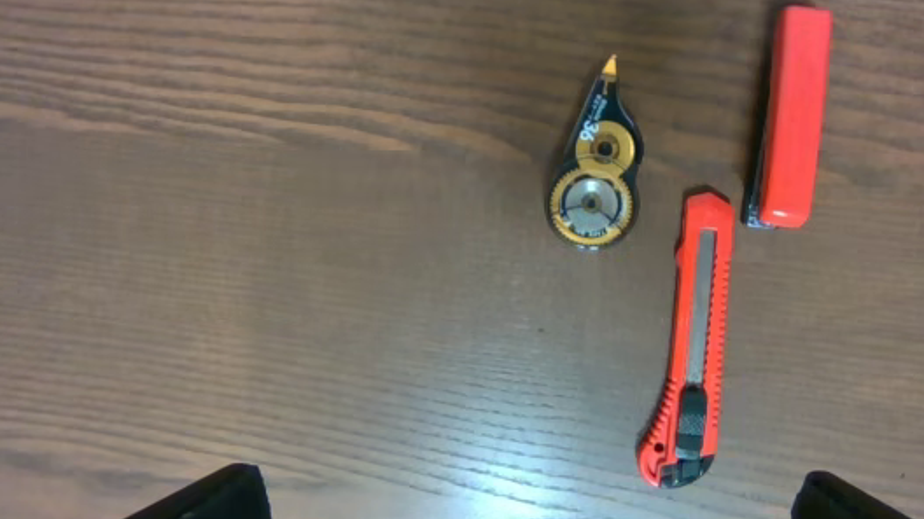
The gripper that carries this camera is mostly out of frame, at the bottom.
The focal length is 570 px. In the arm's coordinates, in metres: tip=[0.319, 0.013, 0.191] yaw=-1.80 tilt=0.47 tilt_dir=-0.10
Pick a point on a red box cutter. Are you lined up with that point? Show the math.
Red box cutter: pixel (683, 435)
Where the gripper would land: (548, 366)
Offset right in the image ≈ 0.067 m
Offset up in the image ≈ -0.032 m
Image right, in the arm's axes = (cos(yaw), sin(yaw)) = (cos(-1.80), sin(-1.80)) = (-0.227, -0.974)
Image up, in the arm's axes = (-sin(yaw), cos(yaw)) = (0.974, -0.227)
Move = offset right * image right + offset up * image up = 0.067 * (-0.227, -0.974) + (-0.032) * (0.974, -0.227) = (-0.046, -0.058) m
Target = tip + move = (0.319, 0.013) + (-0.046, -0.058) = (0.273, -0.045) m
Distance to move = sqrt((-0.046)^2 + (-0.058)^2) = 0.074 m
Lined up (within 0.02 m)? 0.074 >= 0.02, so no
